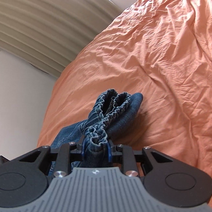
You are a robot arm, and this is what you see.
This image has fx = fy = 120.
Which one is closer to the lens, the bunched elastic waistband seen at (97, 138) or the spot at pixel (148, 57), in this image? the bunched elastic waistband seen at (97, 138)
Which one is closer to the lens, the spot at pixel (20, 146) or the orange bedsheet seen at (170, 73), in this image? the orange bedsheet seen at (170, 73)
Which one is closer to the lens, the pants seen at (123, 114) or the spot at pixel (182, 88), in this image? the pants seen at (123, 114)
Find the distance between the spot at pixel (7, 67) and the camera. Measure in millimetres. 1186 millimetres
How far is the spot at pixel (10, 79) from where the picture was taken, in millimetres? 1158 millimetres
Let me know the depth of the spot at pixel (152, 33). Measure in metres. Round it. 0.37 metres
